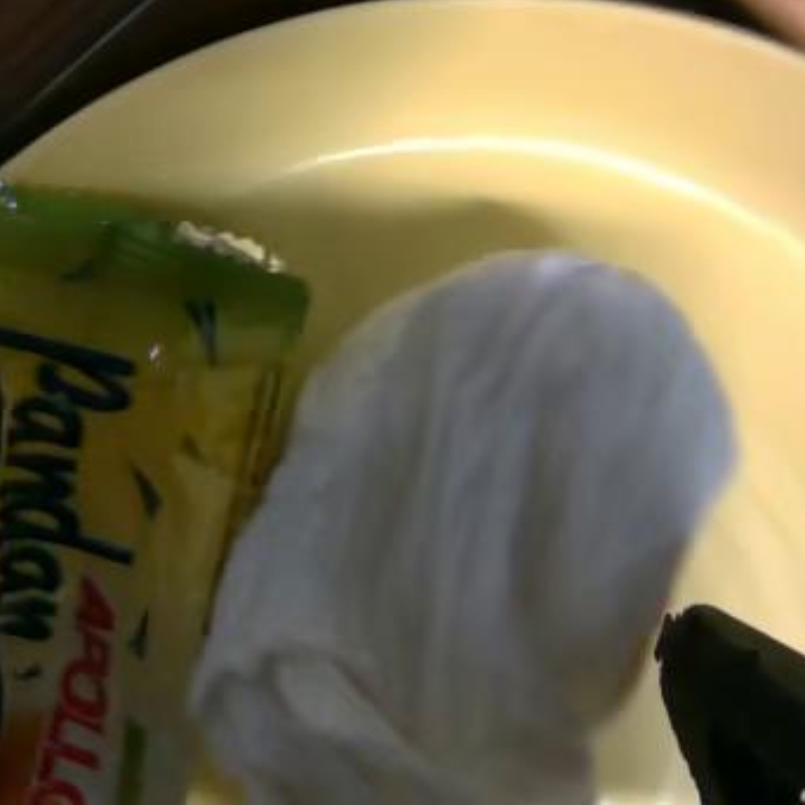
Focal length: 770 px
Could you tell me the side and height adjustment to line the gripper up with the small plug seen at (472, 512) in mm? I can't spot any small plug.
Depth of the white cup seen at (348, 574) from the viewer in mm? No white cup in view, so I can't say.
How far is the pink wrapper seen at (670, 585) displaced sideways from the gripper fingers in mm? I'd need a view that shows the pink wrapper, and this one doesn't.
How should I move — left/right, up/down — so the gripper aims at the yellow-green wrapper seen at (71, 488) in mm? Shift 29 mm left and 22 mm up.
